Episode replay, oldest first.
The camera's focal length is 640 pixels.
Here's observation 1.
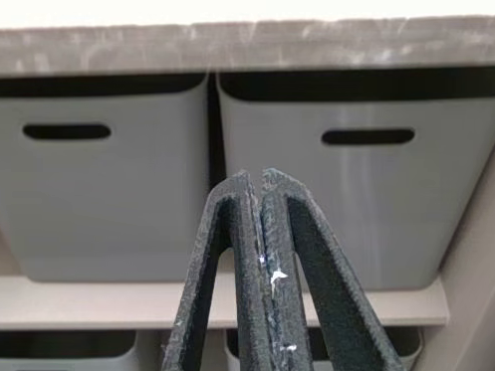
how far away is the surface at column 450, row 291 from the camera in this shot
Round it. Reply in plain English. It's about 74 centimetres away.
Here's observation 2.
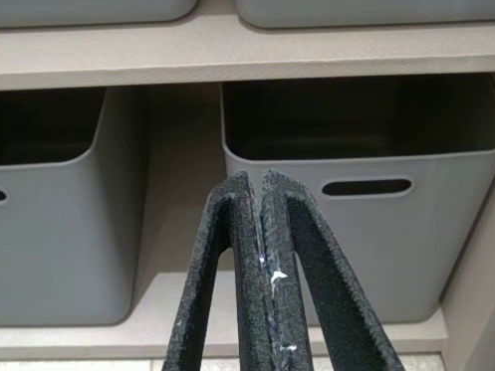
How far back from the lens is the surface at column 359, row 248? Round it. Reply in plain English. That's 67 centimetres.
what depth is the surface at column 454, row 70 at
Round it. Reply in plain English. That's 50 centimetres.
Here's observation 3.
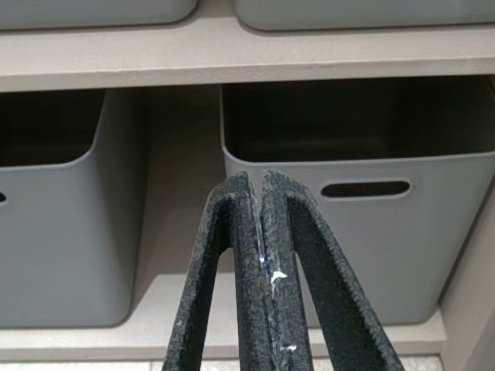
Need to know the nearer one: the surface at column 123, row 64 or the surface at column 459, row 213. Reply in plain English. Going with the surface at column 123, row 64.
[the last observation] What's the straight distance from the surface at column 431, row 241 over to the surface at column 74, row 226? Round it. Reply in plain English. Roughly 36 centimetres in a straight line.
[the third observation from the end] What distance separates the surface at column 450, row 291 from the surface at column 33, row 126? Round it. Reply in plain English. Close to 49 centimetres.
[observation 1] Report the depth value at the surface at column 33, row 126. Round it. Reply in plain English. 58 centimetres from the camera.
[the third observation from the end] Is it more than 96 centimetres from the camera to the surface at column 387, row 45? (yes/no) no
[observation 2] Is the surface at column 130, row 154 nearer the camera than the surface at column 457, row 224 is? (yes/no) no
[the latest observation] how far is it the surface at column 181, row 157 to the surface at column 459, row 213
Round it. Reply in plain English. Estimated: 48 centimetres.
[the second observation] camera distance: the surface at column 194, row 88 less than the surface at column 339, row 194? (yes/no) no
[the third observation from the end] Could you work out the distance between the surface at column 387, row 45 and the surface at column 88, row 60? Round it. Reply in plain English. roughly 19 centimetres
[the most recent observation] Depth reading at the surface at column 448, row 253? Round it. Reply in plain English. It's roughly 68 centimetres from the lens.
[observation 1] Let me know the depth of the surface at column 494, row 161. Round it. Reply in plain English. About 61 centimetres.
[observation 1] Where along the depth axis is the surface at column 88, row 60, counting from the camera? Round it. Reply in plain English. The depth is 41 centimetres.
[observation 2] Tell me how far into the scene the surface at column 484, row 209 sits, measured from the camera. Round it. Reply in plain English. I'd estimate 65 centimetres.
